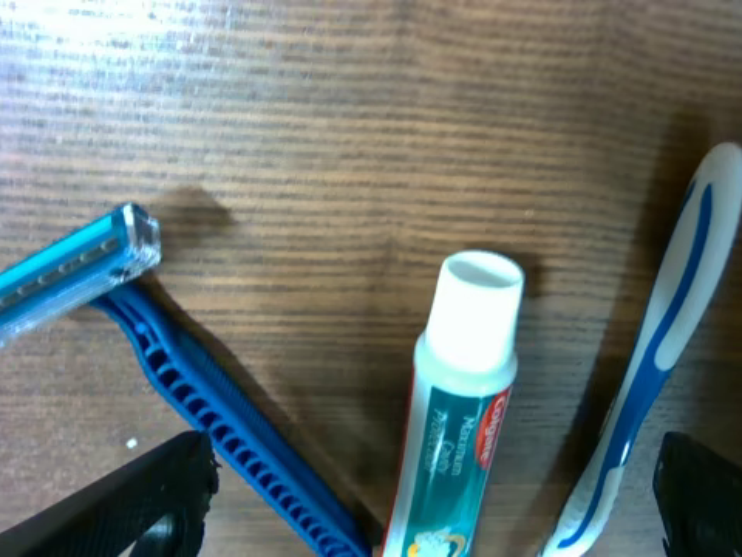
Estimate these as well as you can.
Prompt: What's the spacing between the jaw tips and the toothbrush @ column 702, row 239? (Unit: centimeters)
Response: About 6.8 centimeters straight-line.

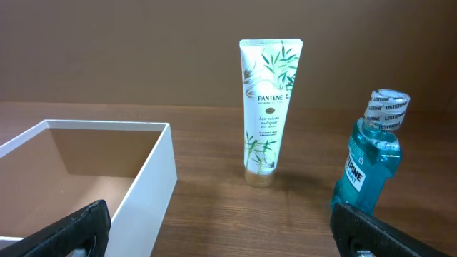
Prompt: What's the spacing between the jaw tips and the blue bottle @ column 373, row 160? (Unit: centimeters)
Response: About 19.4 centimeters straight-line.

